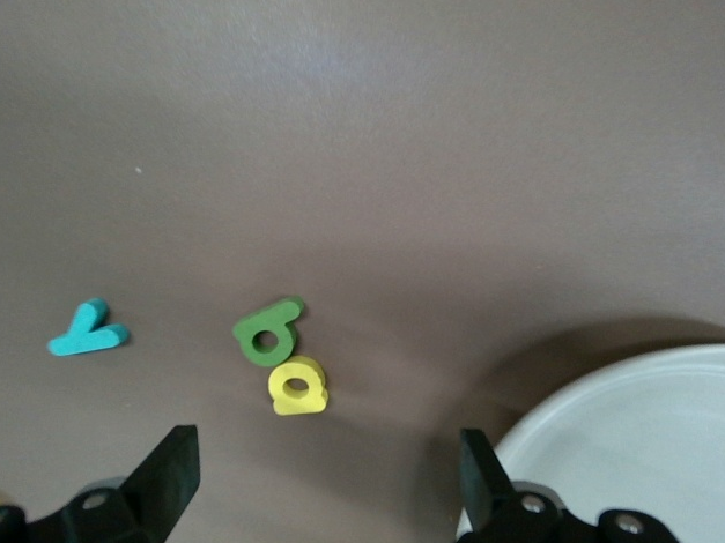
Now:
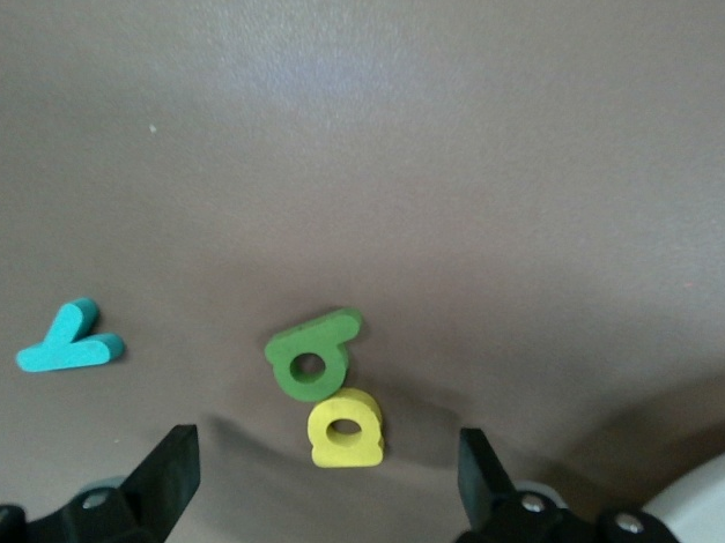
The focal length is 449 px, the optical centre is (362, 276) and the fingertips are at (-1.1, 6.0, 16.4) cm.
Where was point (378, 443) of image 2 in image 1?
[321, 395]
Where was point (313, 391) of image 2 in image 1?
[271, 358]
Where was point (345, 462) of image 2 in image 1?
[298, 410]
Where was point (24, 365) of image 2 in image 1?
[55, 351]
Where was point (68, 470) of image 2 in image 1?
[93, 430]
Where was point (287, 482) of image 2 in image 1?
[257, 428]
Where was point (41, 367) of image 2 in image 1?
[67, 352]
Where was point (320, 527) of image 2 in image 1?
[284, 460]
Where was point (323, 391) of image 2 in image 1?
[277, 358]
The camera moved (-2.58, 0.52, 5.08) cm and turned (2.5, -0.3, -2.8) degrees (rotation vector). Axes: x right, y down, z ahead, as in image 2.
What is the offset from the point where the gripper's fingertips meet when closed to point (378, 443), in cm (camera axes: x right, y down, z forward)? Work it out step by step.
Same point in image 1: (321, 395)
Lens distortion: small
Corrected for the turn = (321, 395) rotated by (-2.5, 0.3, 2.8) degrees = (317, 414)
Disparity in x = 317 - 378 = -61 px
Pixels from centre = 317 - 362 = -45 px
Depth = (focal length * move right - pixels from centre * move ahead) / disparity = (449 * (-2.58) - (-45) * 5.08) / (-61) = (-1158.42 - (-228.6)) / (-61) = -929.82 / (-61) = 15.2 cm
Right of the camera = (x - centre x) * depth / focal length = (378 - 362) * 15.2 / 449 = 0.5 cm
Down from the camera = (y - centre y) * depth / focal length = (443 - 276) * 15.2 / 449 = 5.7 cm
From the fingertips = (right, down, depth) - fingertips = (0.5, 5.7, 15.2) - (-1.1, 6.0, 16.4) = (1.6, -0.3, -1.2) cm
If I closed now, would that point be between the fingertips? yes
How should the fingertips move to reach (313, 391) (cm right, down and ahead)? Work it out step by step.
Same point in image 1: (271, 358)
Lens distortion: small
Corrected for the turn = (271, 358) rotated by (-2.5, 0.3, 2.8) degrees = (268, 374)
Disparity in x = 268 - 313 = -45 px
Pixels from centre = 268 - 362 = -94 px
Depth = (focal length * move right - pixels from centre * move ahead) / disparity = (449 * (-2.58) - (-94) * 5.08) / (-45) = (-1158.42 - (-477.52)) / (-45) = -680.9 / (-45) = 15.1 cm
Right of the camera = (x - centre x) * depth / focal length = (313 - 362) * 15.1 / 449 = -1.6 cm
Down from the camera = (y - centre y) * depth / focal length = (391 - 276) * 15.1 / 449 = 3.9 cm
From the fingertips = (right, down, depth) - fingertips = (-1.6, 3.9, 15.1) - (-1.1, 6.0, 16.4) = (-0.5, -2.1, -1.3) cm
If I closed now, would that point be between the fingertips? no
